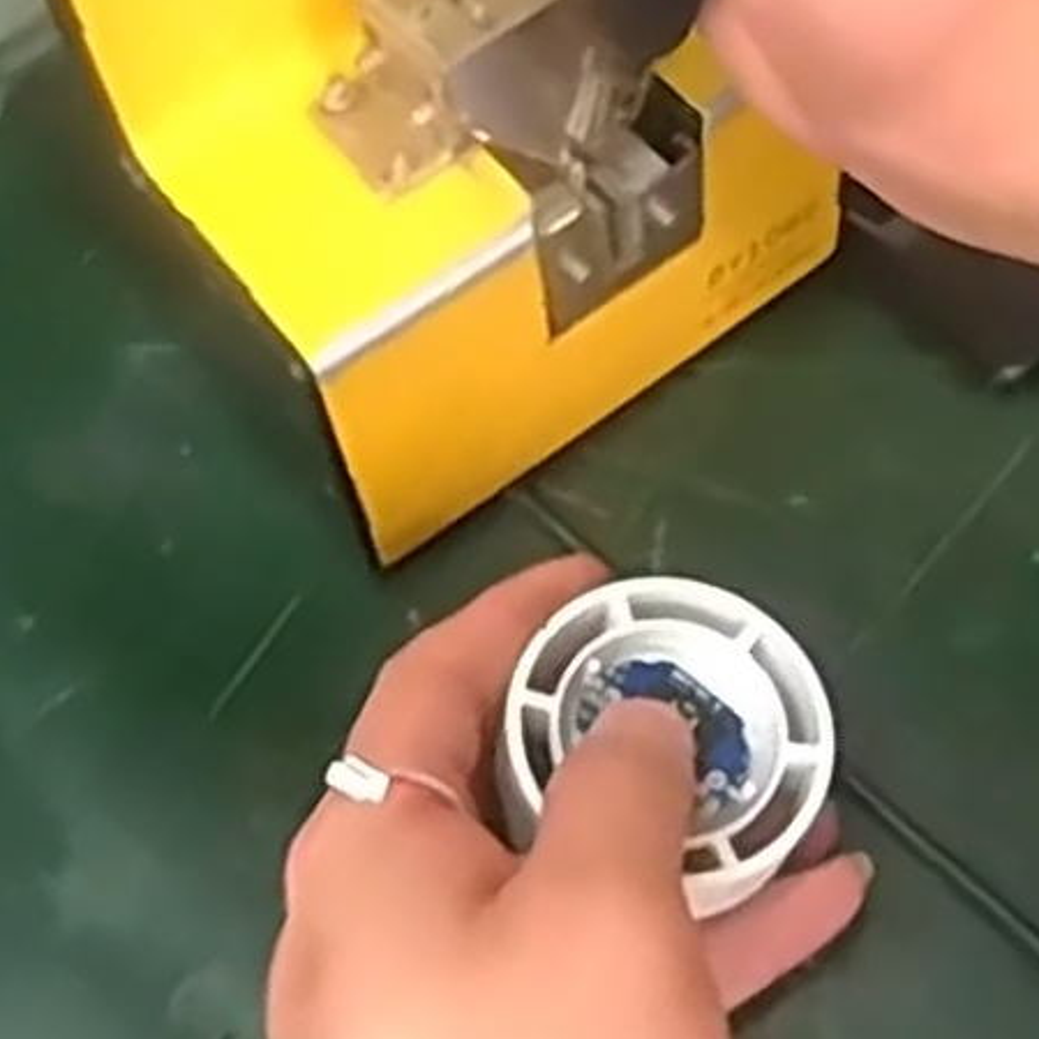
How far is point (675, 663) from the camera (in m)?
0.270
